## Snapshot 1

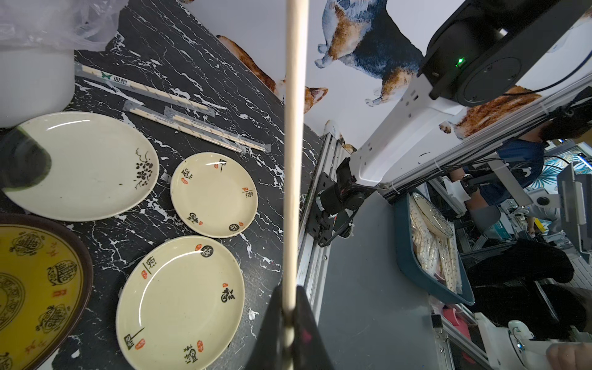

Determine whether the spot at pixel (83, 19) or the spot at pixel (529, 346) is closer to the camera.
spot at pixel (83, 19)
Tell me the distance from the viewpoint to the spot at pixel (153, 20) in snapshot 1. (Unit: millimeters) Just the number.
470
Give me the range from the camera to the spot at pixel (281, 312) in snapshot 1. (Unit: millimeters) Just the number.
75
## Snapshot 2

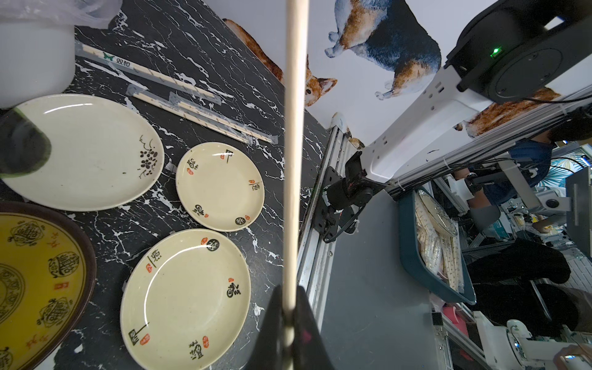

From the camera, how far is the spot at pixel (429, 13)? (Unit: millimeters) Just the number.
480
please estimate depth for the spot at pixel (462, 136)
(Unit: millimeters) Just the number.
623
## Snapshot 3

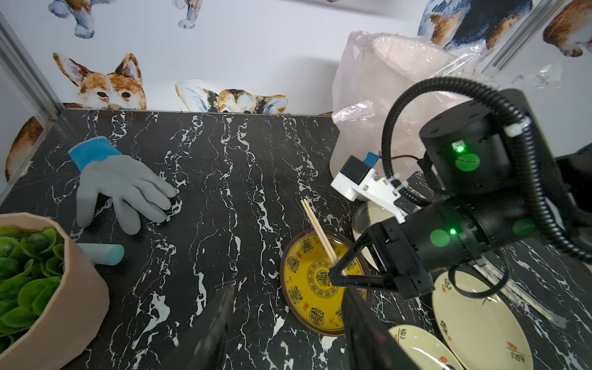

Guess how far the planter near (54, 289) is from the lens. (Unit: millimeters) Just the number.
185
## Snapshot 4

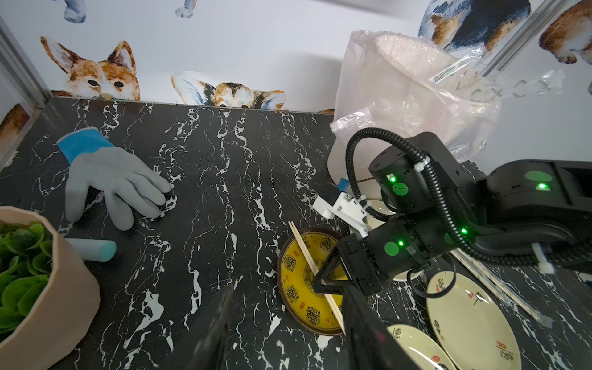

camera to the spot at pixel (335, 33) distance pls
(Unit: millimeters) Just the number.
500
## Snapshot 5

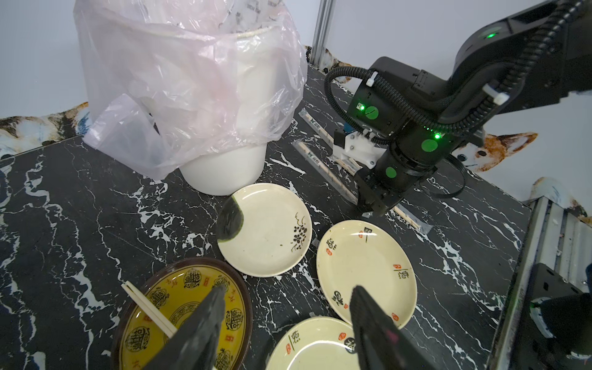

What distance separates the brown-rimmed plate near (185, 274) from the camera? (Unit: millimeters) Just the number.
282
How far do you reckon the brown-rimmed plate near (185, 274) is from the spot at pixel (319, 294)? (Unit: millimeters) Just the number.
188
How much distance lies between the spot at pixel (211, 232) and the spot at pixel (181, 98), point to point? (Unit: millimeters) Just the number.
203
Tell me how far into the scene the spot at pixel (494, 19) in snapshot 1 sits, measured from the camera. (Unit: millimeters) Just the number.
197
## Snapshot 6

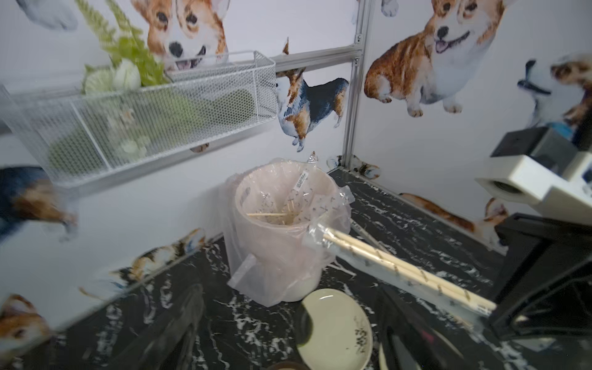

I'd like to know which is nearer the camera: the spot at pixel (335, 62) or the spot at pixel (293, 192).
spot at pixel (293, 192)
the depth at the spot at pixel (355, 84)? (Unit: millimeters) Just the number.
764
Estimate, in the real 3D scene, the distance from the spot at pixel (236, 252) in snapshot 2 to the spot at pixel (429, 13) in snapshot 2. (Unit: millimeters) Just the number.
639
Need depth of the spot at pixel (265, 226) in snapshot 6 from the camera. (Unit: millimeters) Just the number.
327
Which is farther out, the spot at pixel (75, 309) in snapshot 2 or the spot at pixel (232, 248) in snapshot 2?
spot at pixel (232, 248) in snapshot 2
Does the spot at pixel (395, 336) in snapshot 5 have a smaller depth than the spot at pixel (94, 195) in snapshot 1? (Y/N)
Y
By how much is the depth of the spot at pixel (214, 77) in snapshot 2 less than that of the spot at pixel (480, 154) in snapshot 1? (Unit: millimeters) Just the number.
147
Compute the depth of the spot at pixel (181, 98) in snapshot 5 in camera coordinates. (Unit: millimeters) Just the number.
191
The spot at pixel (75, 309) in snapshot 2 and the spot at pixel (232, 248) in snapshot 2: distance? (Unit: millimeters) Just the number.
165
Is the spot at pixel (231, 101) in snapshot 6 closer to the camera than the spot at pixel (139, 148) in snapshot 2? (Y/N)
N
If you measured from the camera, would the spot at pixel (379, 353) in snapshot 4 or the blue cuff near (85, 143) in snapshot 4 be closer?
spot at pixel (379, 353) in snapshot 4
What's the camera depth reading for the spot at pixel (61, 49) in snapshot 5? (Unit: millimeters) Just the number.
353
